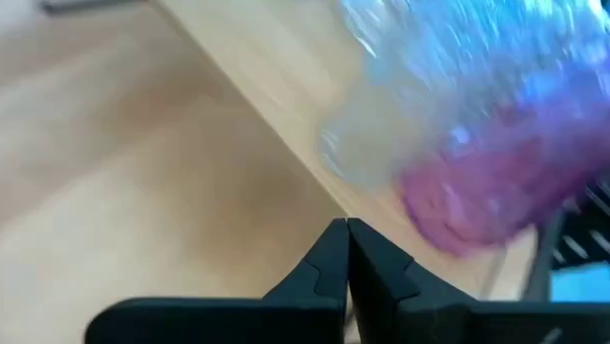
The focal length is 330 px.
camera depth of the spot at pixel x=157, y=247 ... 259 millimetres
the spot at pixel x=118, y=60 range from camera ... 318 millimetres
camera depth of the spot at pixel x=238, y=255 ... 282 millimetres
the spot at pixel x=500, y=305 distance from lens ... 34 millimetres
